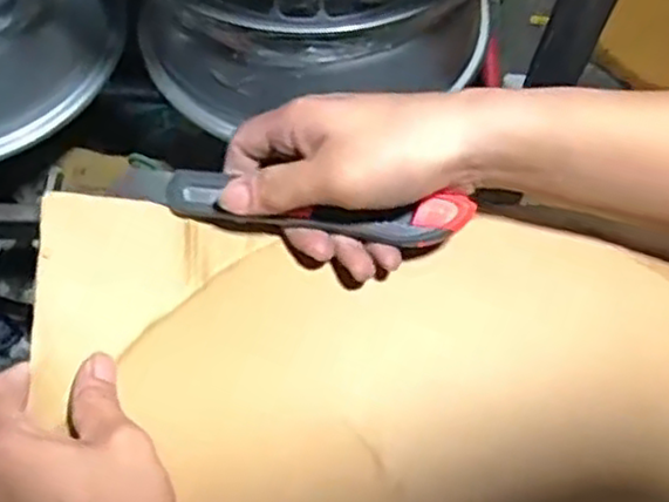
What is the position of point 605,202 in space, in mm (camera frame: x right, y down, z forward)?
(141, -25, 418)

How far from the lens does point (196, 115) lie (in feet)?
3.278

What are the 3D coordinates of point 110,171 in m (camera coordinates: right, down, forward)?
(-0.375, -0.133, 1.353)

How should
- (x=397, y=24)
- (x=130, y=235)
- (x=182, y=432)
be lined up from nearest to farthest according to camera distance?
(x=182, y=432) < (x=130, y=235) < (x=397, y=24)

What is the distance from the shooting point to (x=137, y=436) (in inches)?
14.28

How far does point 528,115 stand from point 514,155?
0.021m

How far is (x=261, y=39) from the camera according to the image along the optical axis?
81.4cm

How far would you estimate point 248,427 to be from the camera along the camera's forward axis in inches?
15.72

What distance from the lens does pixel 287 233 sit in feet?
1.441

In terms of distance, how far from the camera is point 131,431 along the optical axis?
0.364 m

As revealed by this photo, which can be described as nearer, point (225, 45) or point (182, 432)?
point (182, 432)

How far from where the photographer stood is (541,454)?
0.413 m

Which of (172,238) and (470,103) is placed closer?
(470,103)

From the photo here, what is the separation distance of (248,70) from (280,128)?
1.635 feet

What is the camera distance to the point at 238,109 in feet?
3.142

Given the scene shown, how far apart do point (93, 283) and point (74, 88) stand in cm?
69.4

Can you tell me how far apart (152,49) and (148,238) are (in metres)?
0.642

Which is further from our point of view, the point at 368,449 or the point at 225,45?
the point at 225,45

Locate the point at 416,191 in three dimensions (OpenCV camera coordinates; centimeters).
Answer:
(4.1, -2.9, 40.0)

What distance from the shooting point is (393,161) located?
0.388 m

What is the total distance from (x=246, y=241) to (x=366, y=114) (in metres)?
0.105

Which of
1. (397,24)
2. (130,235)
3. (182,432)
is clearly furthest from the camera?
(397,24)

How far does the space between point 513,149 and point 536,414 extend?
0.458ft
